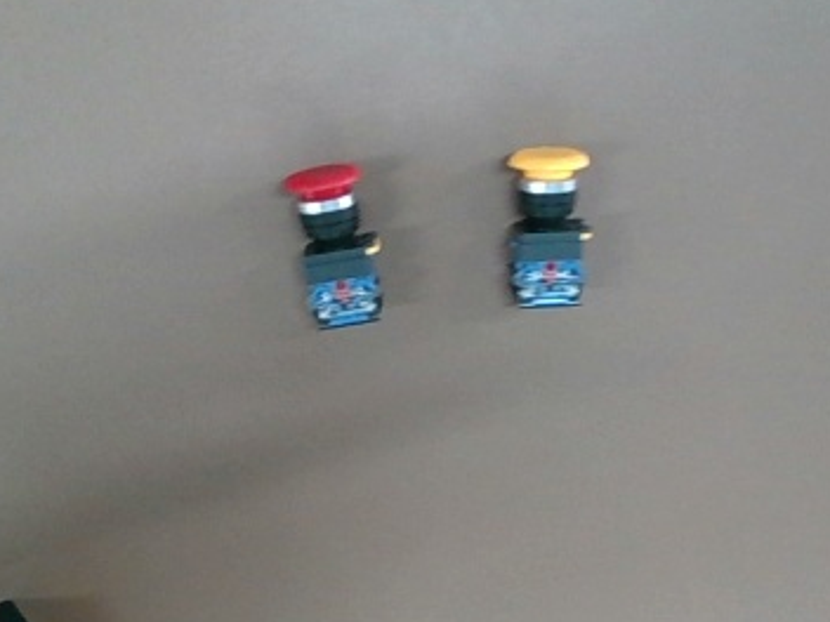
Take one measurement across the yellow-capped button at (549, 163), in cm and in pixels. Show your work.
True size ≈ 3.9 cm
Opposite edges: (508, 163), (588, 163)
Apparent size = 588 − 508 = 80 px
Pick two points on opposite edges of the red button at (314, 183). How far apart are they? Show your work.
True size ≈ 3.4 cm
Opposite edges: (289, 188), (359, 176)
Apparent size = √((359 − 289)² + (188 − 176)²) = 71 px
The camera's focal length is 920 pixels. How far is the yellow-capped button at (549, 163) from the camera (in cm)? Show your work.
Depth = focal length × true size ÷ apparent size = 920 × 3.9 ÷ 80 = 44.9 cm
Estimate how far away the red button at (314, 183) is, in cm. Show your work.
Depth = focal length × true size ÷ apparent size = 920 × 3.4 ÷ 71 = 44.1 cm
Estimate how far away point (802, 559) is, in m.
0.570
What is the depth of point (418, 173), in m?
0.469
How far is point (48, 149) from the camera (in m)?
0.449
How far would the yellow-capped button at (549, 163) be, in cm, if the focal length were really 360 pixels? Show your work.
Depth = focal length × true size ÷ apparent size = 360 × 3.9 ÷ 80 = 17.6 cm
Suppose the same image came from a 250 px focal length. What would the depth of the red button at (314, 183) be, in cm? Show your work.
Depth = focal length × true size ÷ apparent size = 250 × 3.4 ÷ 71 = 12.0 cm
